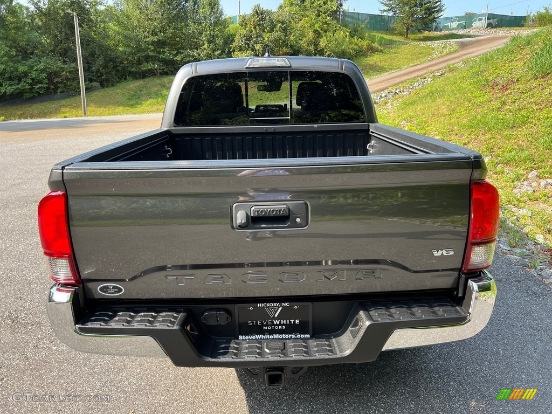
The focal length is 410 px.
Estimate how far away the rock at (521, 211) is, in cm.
575.0
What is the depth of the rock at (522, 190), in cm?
633.2
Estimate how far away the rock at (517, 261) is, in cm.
451.2
